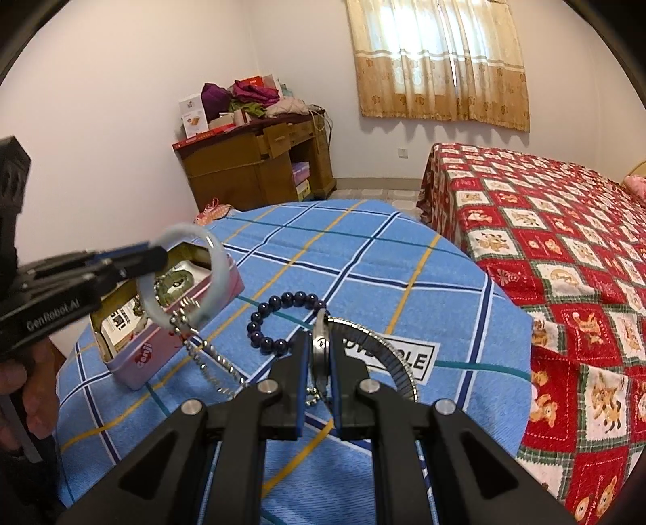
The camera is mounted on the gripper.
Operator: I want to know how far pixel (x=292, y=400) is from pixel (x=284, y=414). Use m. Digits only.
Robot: 0.007
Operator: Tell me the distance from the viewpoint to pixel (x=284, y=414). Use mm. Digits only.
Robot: 69
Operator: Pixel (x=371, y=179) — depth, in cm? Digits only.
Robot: 216.8
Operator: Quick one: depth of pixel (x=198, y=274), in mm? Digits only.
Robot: 346
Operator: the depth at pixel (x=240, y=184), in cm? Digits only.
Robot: 126.9
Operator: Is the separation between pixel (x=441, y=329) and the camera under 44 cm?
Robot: Yes.
